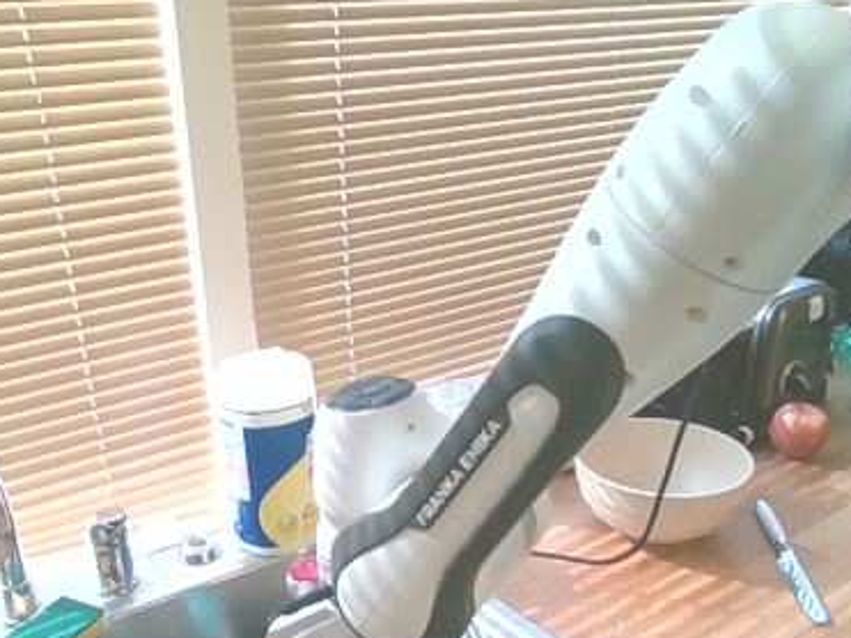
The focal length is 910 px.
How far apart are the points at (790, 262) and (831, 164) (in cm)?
5.2
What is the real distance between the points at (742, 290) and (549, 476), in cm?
13.3
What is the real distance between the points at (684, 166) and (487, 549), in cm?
22.6
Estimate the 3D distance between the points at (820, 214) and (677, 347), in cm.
8.7
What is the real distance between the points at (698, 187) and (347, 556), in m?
0.290
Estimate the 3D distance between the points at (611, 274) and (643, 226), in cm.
2.9
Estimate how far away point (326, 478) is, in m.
0.663
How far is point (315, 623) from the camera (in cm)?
70.5
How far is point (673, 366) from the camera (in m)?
0.470
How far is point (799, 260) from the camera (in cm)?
44.2
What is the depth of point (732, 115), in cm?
40.5
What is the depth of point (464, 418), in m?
0.500
